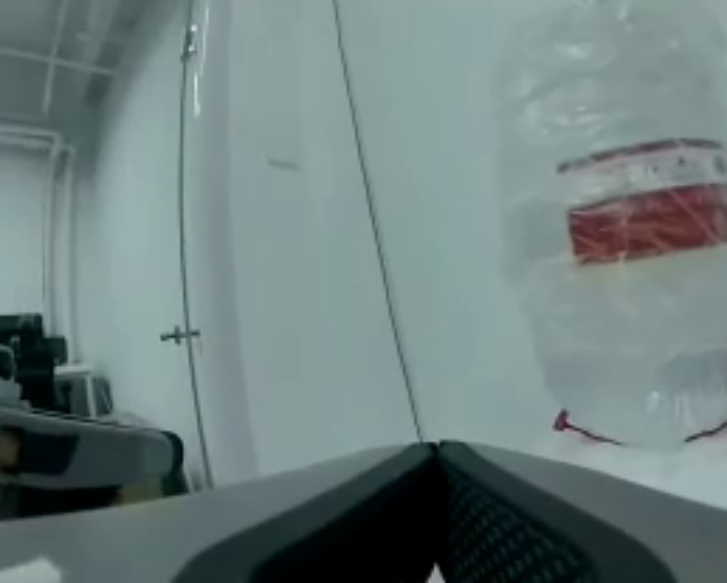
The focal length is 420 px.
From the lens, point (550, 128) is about 357 millimeters away.
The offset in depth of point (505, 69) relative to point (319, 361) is -650 millimeters.
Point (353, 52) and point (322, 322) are 656 millimeters apart.
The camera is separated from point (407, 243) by 833 millimeters.
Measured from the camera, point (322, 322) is 1056 millimeters away.
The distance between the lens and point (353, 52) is 926 millimeters.
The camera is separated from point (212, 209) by 954 millimeters.
